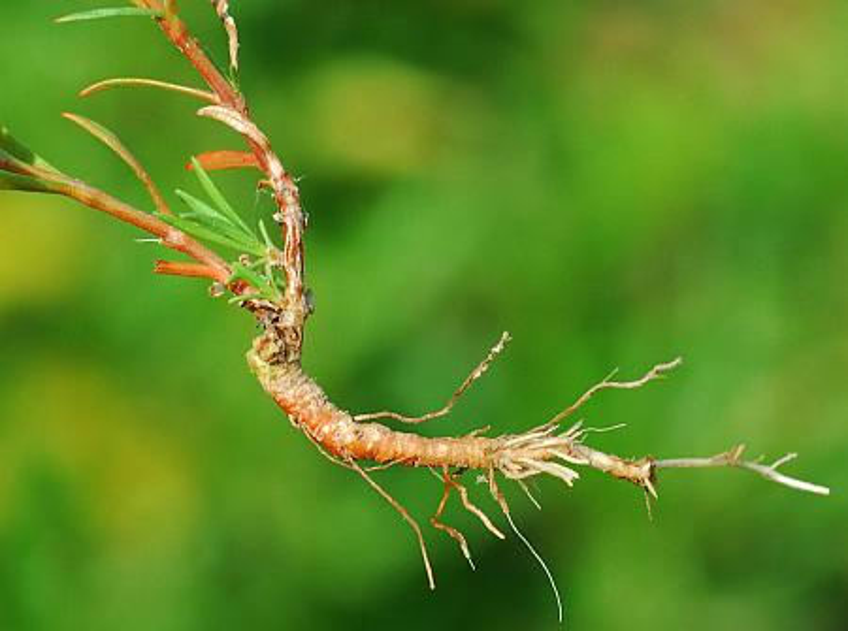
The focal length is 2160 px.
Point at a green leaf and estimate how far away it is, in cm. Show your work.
Pixel: (108, 14)
Edge pixels: (55, 19), (161, 12)
Apparent size = sqrt((161 - 55)^2 + (19 - 12)^2) = 106 px
True size: about 1.2 cm
Depth = focal length * true size / apparent size = 2160 * 1.2 / 106 = 24.5 cm
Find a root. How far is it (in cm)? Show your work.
Pixel: (750, 466)
Edge pixels: (654, 462), (830, 490)
Apparent size = sqrt((830 - 654)^2 + (490 - 462)^2) = 178 px
True size: about 2.2 cm
Depth = focal length * true size / apparent size = 2160 * 2.2 / 178 = 26.7 cm
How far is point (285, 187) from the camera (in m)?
0.25
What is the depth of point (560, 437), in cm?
28.0
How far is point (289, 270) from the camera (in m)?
0.26
